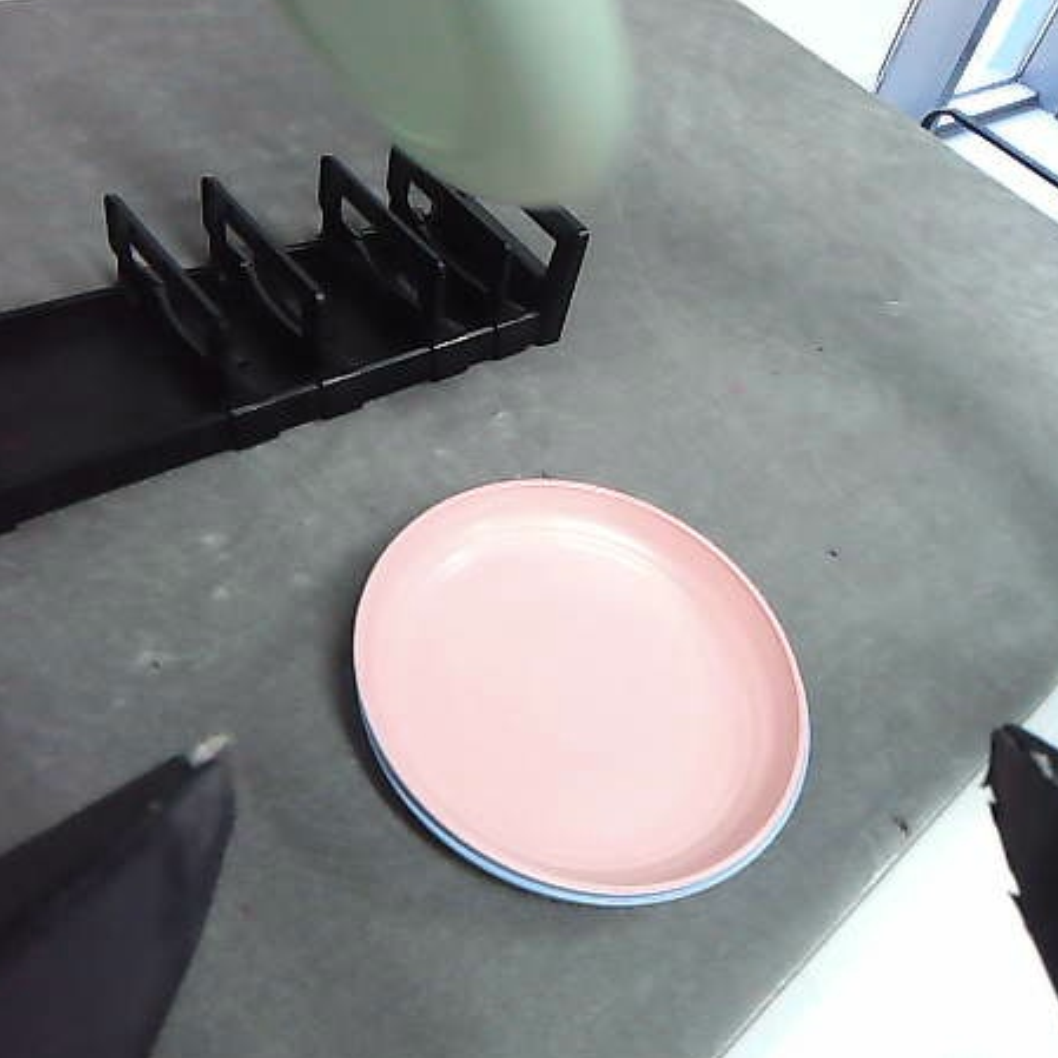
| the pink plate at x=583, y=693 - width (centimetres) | 20.2 |
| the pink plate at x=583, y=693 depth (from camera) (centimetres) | 48.1 |
